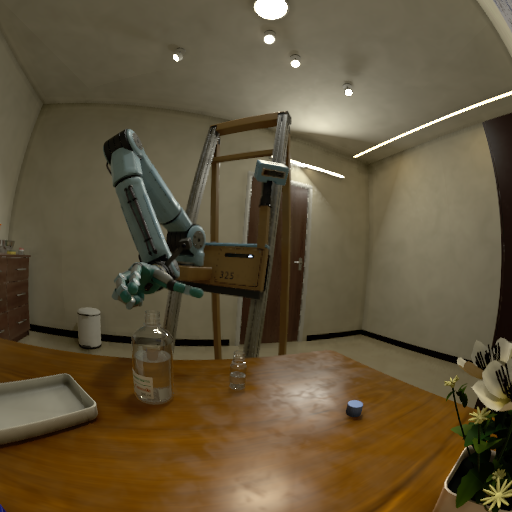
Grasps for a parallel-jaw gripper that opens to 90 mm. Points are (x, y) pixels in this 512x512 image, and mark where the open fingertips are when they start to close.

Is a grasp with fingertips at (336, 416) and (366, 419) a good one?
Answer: No

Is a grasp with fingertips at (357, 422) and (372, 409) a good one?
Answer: No

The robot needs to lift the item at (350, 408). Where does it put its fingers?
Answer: [[339, 409], [367, 413]]

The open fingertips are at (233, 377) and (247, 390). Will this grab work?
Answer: Yes

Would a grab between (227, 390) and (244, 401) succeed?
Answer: No

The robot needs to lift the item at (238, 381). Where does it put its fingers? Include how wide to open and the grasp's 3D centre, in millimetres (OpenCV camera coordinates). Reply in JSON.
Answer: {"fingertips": [[222, 383], [251, 385]], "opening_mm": 50, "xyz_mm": [-32, 221, 386]}

